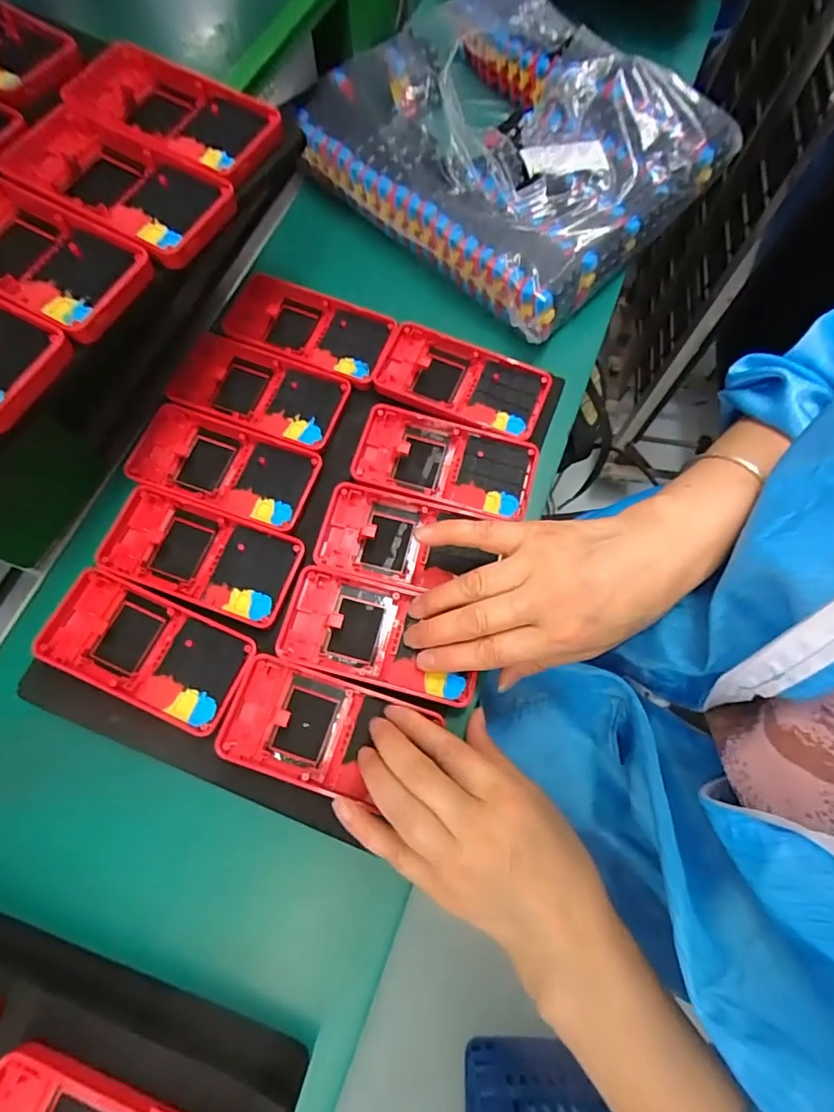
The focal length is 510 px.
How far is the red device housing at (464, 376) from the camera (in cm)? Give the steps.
Opposite edges: (384, 355), (542, 413)
Actual span: about 12.3 cm
Apparent span = sqrt((542 - 384)^2 + (413 - 355)^2) = 168 px
Distance from the camera = focal length * actual span / apparent span = 510 * 12.3 / 168 = 37.3 cm
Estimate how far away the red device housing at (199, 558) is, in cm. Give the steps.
Opposite edges: (114, 521), (289, 589)
Actual span: about 12.2 cm
Apparent span = sqrt((289 - 114)^2 + (589 - 521)^2) = 188 px
Distance from the camera = focal length * actual span / apparent span = 510 * 12.2 / 188 = 33.1 cm
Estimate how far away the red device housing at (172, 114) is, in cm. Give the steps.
Opposite edges: (87, 66), (271, 152)
Actual span: about 12.4 cm
Apparent span = sqrt((271 - 87)^2 + (152 - 66)^2) = 203 px
Distance from the camera = focal length * actual span / apparent span = 510 * 12.4 / 203 = 31.2 cm
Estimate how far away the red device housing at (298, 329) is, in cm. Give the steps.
Opposite edges: (233, 299), (383, 356)
Actual span: about 12.1 cm
Apparent span = sqrt((383 - 233)^2 + (356 - 299)^2) = 160 px
Distance from the camera = focal length * actual span / apparent span = 510 * 12.1 / 160 = 38.6 cm
